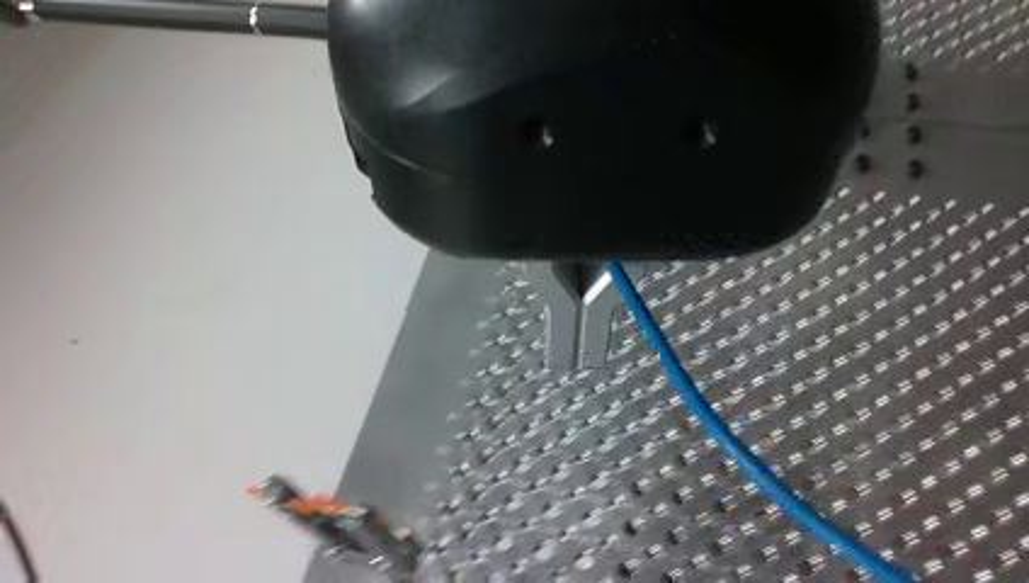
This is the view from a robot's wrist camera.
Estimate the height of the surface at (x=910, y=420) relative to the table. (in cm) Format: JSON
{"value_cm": 0}
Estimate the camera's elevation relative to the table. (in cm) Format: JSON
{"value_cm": 36}
